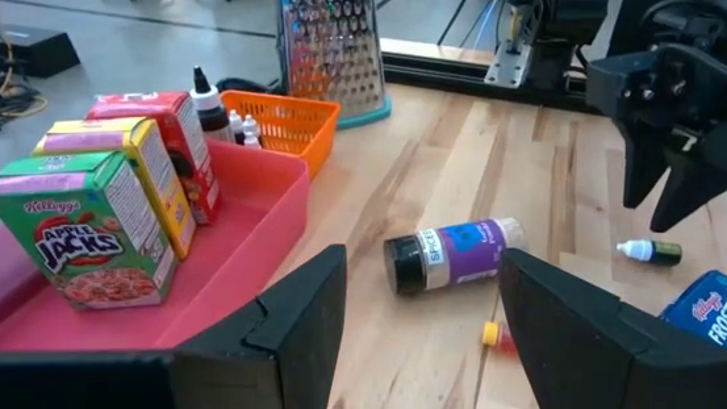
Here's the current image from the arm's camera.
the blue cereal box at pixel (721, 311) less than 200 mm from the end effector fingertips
no
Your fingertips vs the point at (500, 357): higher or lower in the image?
higher
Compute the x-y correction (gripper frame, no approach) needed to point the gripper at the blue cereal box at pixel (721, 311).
219 mm to the right, 121 mm down
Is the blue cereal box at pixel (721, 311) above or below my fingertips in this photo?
below
